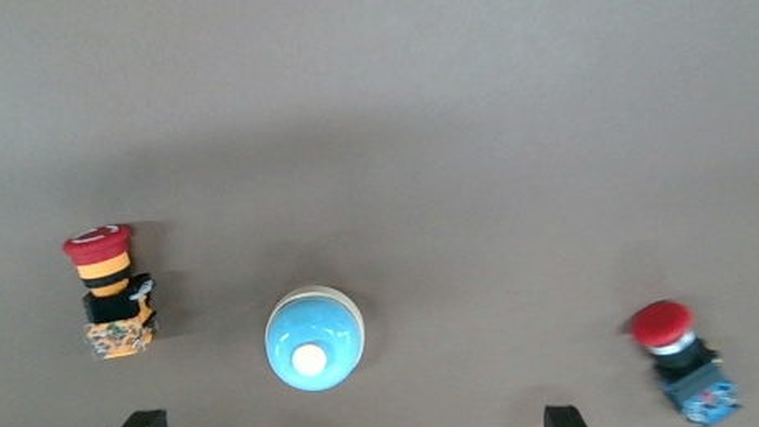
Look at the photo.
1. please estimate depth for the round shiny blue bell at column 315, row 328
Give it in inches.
approximately 15.3 in
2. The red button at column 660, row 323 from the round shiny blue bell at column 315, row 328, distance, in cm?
approximately 21.7 cm
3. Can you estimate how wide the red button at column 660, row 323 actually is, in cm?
approximately 3.6 cm
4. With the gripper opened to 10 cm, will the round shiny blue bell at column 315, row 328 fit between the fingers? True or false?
true
